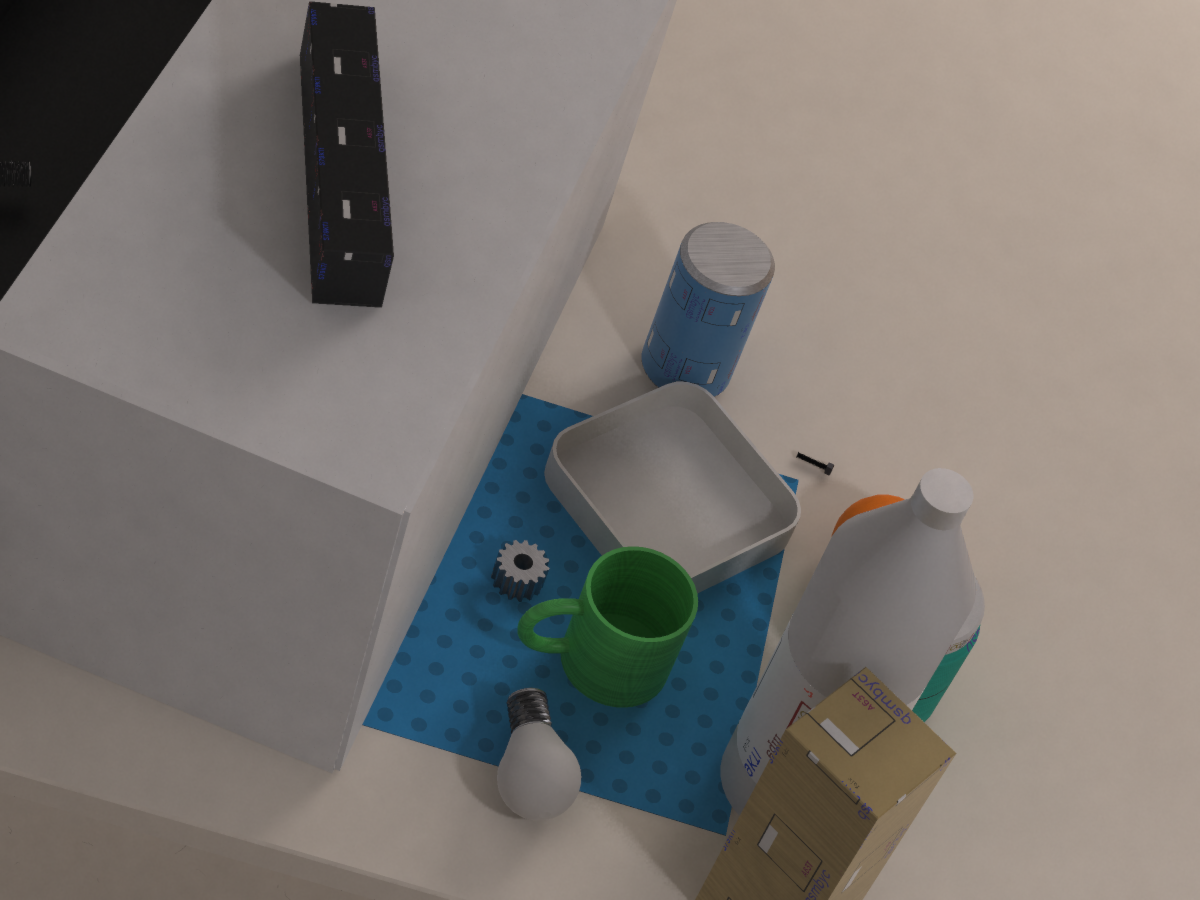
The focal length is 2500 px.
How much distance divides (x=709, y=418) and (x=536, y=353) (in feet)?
0.430

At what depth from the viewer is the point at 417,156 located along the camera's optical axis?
4.832 feet

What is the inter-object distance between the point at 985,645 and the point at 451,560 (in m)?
0.366

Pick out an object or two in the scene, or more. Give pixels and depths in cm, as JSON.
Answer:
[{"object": "gear", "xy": [520, 570], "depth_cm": 161.4}, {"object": "mug", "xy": [633, 607], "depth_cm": 162.1}]

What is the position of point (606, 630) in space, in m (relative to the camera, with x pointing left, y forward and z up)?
(-0.004, 1.536, -0.111)

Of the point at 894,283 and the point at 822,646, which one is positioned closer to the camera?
the point at 822,646

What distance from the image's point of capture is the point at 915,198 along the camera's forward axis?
6.365ft

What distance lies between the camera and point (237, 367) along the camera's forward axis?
4.419 feet

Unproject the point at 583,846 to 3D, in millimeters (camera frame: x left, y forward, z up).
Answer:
(10, 1524, -241)

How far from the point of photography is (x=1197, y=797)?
1649 mm

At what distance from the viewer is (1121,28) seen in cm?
212.4

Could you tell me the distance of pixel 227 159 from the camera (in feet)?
4.717

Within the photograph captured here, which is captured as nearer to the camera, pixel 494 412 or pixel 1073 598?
pixel 494 412

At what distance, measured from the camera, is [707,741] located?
1590mm

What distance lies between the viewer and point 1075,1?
6.998ft

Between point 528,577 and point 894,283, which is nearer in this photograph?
point 528,577

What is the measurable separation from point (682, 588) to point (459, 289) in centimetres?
27.3

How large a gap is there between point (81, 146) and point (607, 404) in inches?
16.34
